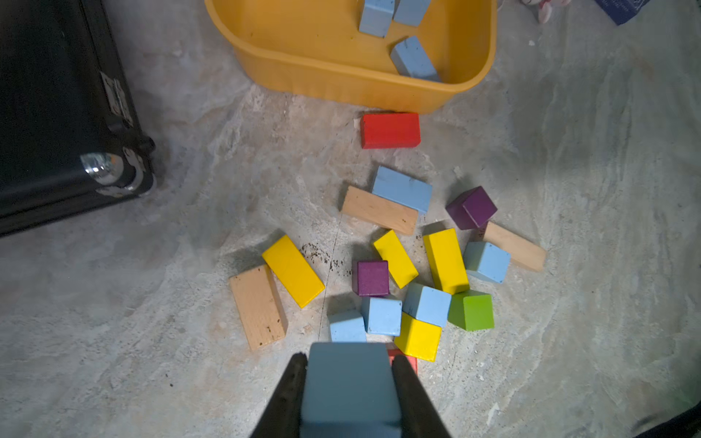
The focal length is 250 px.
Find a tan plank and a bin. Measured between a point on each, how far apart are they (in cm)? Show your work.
Tan plank: at (379, 210), depth ~ 24.3 cm
Bin: at (341, 81), depth ~ 21.2 cm
Gap in the image plane ~ 10.9 cm
Depth gap = 24.3 - 21.2 = 3.1 cm
Distance = sqrt(gap in the image plane**2 + depth gap**2) = sqrt(10.9**2 + 3.1**2) = 11.3 cm
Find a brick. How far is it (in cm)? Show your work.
Pixel: (402, 189)
Edges: (375, 178), (430, 200)
Span in pixels = sqrt((430 - 375)**2 + (200 - 178)**2) = 59 px
Actual span ~ 6.0 cm
Depth = focal length * actual span / span in pixels = 250 * 6.0 / 59 = 25.4 cm
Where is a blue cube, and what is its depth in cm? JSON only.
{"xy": [350, 386], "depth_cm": 7.9}
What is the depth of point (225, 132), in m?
0.241
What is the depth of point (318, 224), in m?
0.247
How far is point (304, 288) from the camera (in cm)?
22.5
